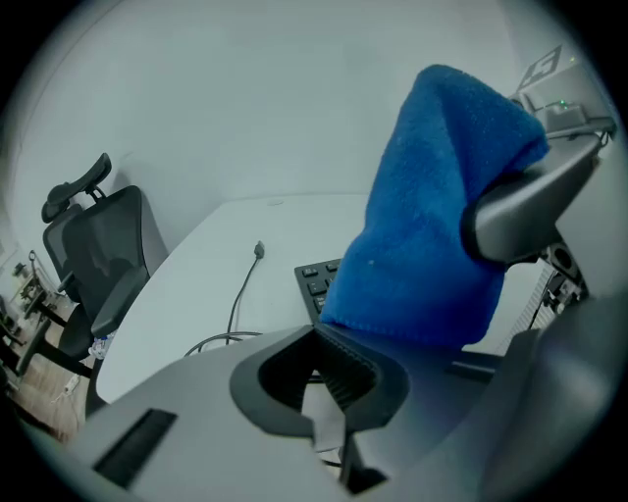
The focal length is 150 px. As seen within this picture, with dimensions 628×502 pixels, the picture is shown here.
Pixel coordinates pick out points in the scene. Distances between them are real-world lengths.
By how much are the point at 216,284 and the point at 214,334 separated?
0.245ft

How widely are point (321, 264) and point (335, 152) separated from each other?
1.517 feet

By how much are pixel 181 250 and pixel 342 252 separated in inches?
12.62

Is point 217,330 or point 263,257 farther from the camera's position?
point 263,257

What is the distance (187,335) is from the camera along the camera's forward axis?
0.12m

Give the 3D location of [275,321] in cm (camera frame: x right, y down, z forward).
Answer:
(-4.0, 7.2, 14.1)

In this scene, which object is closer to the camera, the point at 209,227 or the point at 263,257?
the point at 263,257

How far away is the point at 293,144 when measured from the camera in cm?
42.8

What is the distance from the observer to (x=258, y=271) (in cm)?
20.2

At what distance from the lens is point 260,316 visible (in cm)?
14.5

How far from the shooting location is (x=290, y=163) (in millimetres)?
459

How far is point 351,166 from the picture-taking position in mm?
488

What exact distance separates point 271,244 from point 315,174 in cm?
36.0

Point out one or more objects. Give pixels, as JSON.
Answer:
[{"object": "cloth", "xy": [432, 216]}]

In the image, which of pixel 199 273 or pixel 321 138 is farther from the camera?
pixel 321 138

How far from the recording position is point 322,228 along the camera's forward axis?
11.97 inches

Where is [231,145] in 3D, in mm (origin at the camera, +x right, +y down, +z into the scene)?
(-276, -348, 391)

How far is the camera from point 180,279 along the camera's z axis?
0.18 meters
